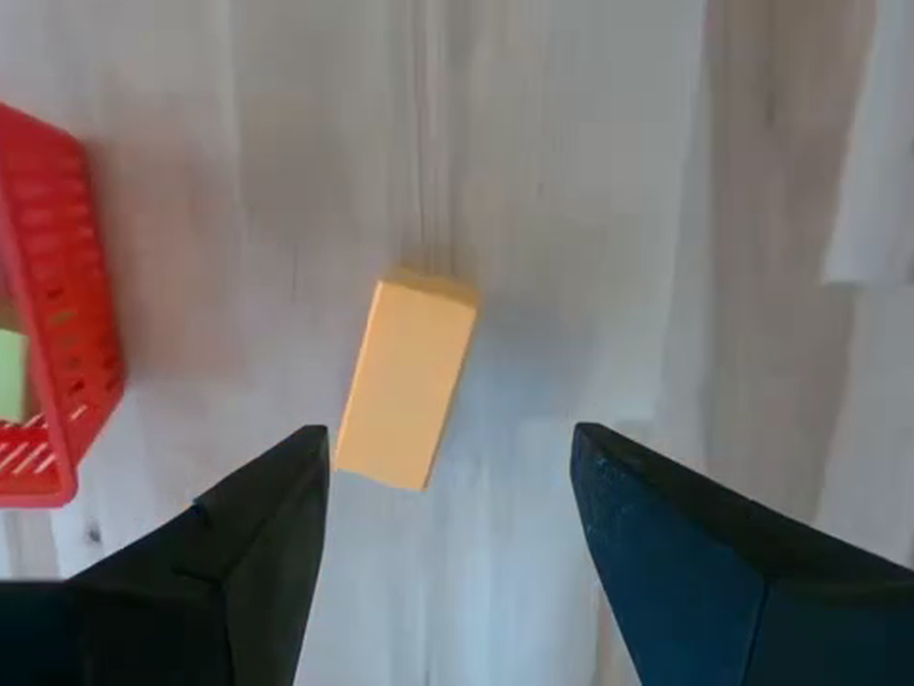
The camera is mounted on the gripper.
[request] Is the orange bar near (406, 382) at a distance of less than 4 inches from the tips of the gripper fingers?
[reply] Yes
